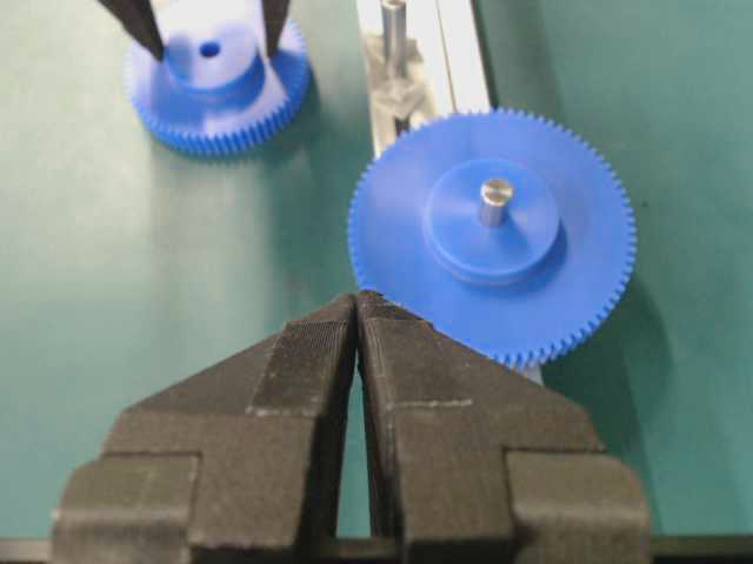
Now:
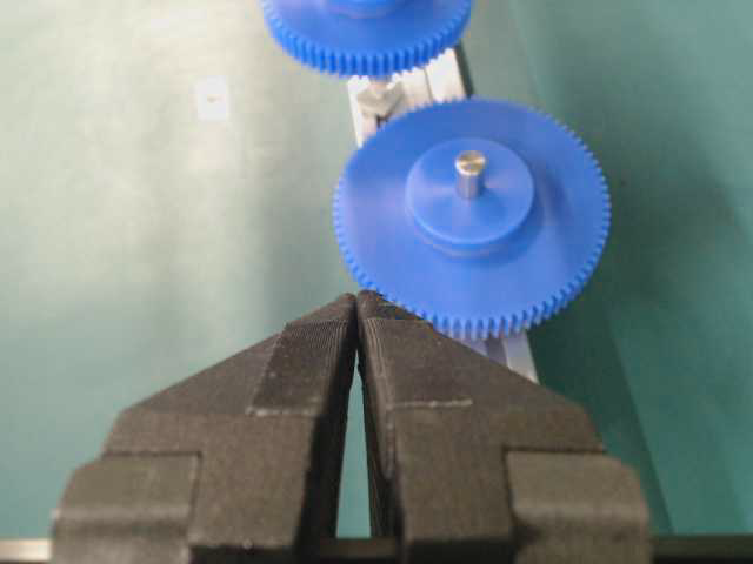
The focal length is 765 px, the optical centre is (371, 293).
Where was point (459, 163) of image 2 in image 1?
[484, 191]
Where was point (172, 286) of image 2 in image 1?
[172, 285]
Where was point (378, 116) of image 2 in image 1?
[396, 120]
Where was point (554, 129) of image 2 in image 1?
[584, 154]
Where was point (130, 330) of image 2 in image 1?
[127, 330]
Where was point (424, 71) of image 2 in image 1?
[446, 69]
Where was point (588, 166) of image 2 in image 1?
[616, 195]
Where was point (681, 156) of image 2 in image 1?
[708, 182]
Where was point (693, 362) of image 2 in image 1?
[705, 403]
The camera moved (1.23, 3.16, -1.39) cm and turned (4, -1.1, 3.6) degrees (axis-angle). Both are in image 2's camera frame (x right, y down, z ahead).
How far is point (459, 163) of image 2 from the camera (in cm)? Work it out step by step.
In image 1: (484, 191)
Lens distortion: small
With the camera's turn undone = (484, 191) rotated by (-4, 1.1, -3.6) degrees = (493, 237)
Shift in y = 237 - 163 = 74 px
Pixels from centre = 237 - 293 = -56 px
Depth = (focal length * move down - pixels from centre * move ahead) / shift = (765 * 3.16 - (-56) * (-1.39)) / 74 = (2417.4 - 77.84) / 74 = 2339.56 / 74 = 31.6 cm
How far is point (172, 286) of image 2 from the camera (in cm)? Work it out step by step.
In image 1: (172, 285)
Lens distortion: small
With the camera's turn undone = (172, 285) rotated by (-4, 1.1, -3.6) degrees = (189, 350)
Shift in y = 350 - 286 = 64 px
Pixels from centre = 350 - 293 = 57 px
Depth = (focal length * move down - pixels from centre * move ahead) / shift = (765 * 3.16 - 57 * (-1.39)) / 64 = (2417.4 - (-79.23)) / 64 = 2496.63 / 64 = 39.0 cm
